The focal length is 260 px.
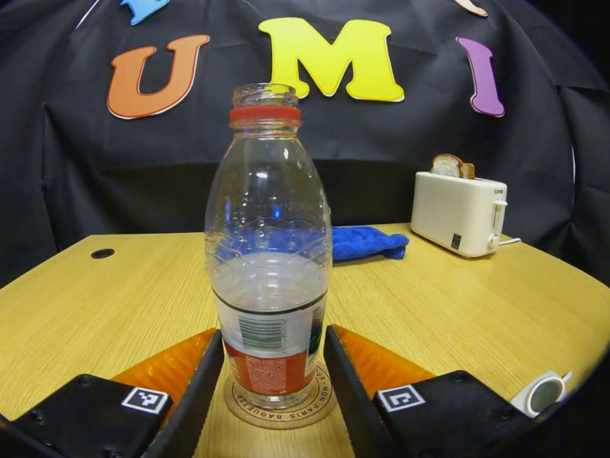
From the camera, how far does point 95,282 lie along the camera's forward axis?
0.906ft

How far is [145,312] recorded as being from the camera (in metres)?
0.236

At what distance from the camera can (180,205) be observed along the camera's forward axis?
515 mm

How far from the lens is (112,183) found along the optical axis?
47.2 cm

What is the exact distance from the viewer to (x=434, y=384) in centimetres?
7.1

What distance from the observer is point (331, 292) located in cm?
29.7

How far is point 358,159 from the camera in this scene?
50.8 cm

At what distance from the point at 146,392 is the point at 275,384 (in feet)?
0.252

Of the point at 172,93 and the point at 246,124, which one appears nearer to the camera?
the point at 246,124

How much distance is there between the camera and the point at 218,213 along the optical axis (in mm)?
97

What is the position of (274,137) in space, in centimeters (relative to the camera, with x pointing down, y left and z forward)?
(-4.2, 1.2, 9.6)

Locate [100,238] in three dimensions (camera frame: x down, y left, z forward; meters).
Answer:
(0.027, 0.484, 0.463)

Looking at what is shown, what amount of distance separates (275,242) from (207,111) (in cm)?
50.2

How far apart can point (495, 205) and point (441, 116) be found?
322 mm

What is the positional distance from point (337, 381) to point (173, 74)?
2.186 ft

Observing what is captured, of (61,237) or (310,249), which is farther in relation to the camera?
(61,237)

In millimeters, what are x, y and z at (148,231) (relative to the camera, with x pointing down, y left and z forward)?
(8, 372, 528)

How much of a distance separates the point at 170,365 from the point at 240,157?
0.111 m

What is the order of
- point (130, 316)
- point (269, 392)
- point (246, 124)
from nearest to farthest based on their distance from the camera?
1. point (246, 124)
2. point (269, 392)
3. point (130, 316)

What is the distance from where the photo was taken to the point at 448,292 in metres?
0.284

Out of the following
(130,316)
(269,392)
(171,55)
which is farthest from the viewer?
(171,55)

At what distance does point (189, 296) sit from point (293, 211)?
9.98 inches

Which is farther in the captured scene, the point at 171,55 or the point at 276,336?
the point at 171,55
